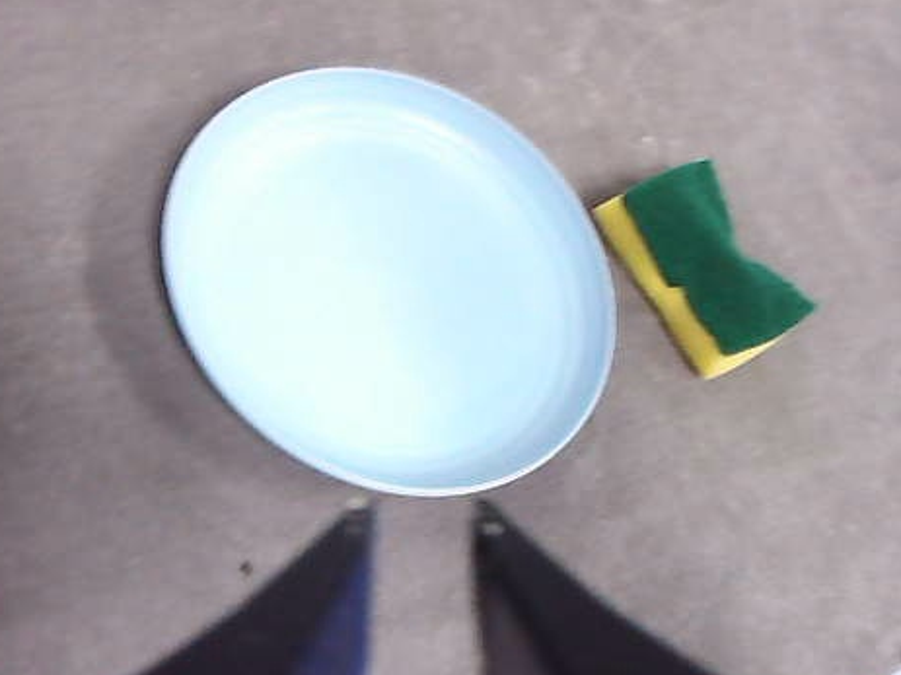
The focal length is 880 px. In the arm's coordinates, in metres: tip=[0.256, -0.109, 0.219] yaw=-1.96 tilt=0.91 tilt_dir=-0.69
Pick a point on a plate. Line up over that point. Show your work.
Plate: at (390, 283)
Spot straight below the gripper: (391, 591)
Error right in the image ≈ 0.059 m
Error up in the image ≈ 0.182 m
Image right, in the arm's axes = (cos(yaw), sin(yaw)) = (cos(-1.96), sin(-1.96)) = (-0.379, -0.925)
Image up, in the arm's axes = (-sin(yaw), cos(yaw)) = (0.925, -0.379)
Move = error right × image right + error up × image up = 0.059 × (-0.379, -0.925) + 0.182 × (0.925, -0.379) = (0.146, -0.124) m
New position = tip + move = (0.256, -0.109) + (0.146, -0.124) = (0.402, -0.233) m
Distance to move = √(0.146² + (-0.124)²) = 0.192 m
Already lined up (within 0.02 m)? 0.192 ≥ 0.02, so no
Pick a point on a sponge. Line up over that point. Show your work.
Sponge: at (722, 302)
Spot straight below the gripper: (391, 591)
Error right in the image ≈ 0.231 m
Error up in the image ≈ 0.199 m
Image right, in the arm's axes = (cos(yaw), sin(yaw)) = (cos(-1.96), sin(-1.96)) = (-0.379, -0.925)
Image up, in the arm's axes = (-sin(yaw), cos(yaw)) = (0.925, -0.379)
Move = error right × image right + error up × image up = 0.231 × (-0.379, -0.925) + 0.199 × (0.925, -0.379) = (0.097, -0.289) m
New position = tip + move = (0.256, -0.109) + (0.097, -0.289) = (0.353, -0.398) m
Distance to move = √(0.097² + (-0.289)²) = 0.305 m
Already lined up (within 0.02 m)? 0.305 ≥ 0.02, so no
